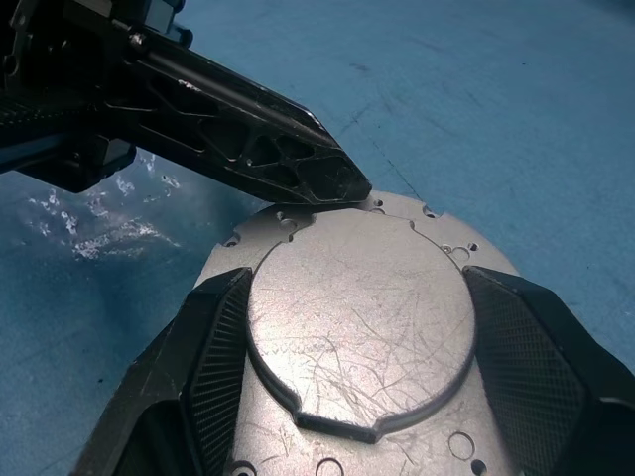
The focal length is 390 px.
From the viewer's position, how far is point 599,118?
0.231 m

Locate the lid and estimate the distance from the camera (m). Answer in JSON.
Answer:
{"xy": [362, 332], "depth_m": 0.089}

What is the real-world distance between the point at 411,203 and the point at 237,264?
57 millimetres

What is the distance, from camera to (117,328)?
131 mm

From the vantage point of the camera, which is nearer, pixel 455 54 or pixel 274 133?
pixel 274 133

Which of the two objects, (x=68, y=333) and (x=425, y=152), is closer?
(x=68, y=333)

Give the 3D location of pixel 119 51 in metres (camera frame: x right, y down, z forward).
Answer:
(-0.046, -0.044, 0.092)

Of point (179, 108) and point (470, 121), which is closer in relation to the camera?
point (179, 108)

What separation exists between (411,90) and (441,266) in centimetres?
16.6

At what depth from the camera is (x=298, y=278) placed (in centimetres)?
10.0

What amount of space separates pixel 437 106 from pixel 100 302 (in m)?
0.198

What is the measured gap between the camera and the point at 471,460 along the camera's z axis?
0.077 m

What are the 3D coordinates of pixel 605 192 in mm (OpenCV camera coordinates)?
(144, -22, 192)

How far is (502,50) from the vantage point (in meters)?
0.273

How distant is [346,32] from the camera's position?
276 millimetres

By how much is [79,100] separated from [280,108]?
4.9 cm

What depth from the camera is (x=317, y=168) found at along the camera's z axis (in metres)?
0.111

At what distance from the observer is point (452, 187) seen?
185 millimetres
